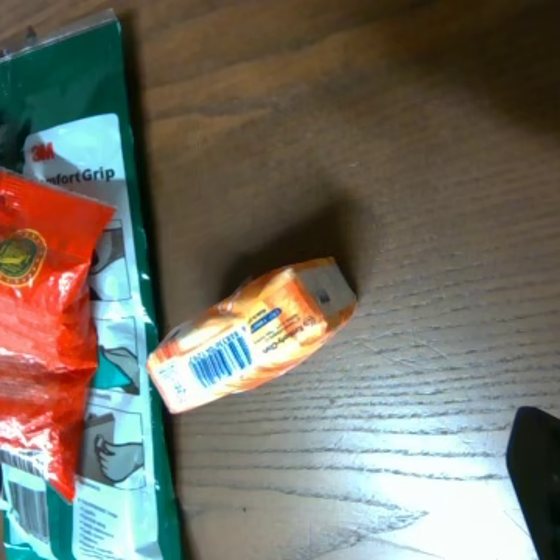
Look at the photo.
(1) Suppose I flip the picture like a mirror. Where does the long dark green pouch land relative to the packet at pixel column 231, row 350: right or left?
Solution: right
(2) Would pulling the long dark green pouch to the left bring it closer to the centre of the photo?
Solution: no
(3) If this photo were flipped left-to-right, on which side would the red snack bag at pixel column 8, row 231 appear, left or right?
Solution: right
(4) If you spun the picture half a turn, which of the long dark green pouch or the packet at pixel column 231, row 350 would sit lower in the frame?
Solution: the long dark green pouch
